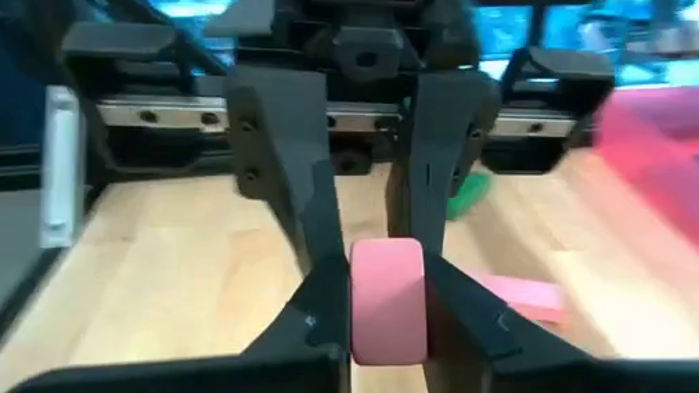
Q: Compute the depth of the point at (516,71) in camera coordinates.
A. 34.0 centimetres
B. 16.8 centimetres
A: B
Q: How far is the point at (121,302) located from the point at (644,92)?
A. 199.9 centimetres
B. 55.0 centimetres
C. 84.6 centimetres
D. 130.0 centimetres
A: B
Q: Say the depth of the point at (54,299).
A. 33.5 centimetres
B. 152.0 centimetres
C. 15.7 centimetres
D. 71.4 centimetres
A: A
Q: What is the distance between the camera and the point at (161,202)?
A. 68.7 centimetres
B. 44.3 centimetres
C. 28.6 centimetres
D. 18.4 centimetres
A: B
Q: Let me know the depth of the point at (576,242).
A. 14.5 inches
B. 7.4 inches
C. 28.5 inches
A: A
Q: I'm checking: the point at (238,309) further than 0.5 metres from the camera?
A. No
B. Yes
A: A
